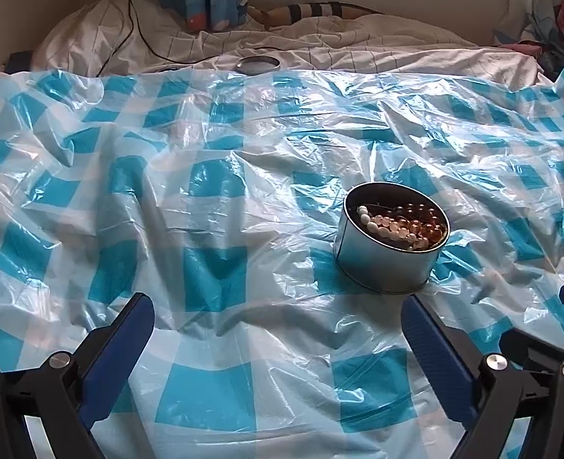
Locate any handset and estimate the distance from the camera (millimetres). I can't tell, because I don't see any handset.
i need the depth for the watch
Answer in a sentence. This photo doesn't show any watch.
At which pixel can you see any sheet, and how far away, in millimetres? <228, 410>, 161 mm
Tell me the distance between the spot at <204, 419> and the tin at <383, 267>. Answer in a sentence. My estimate is 168 mm.
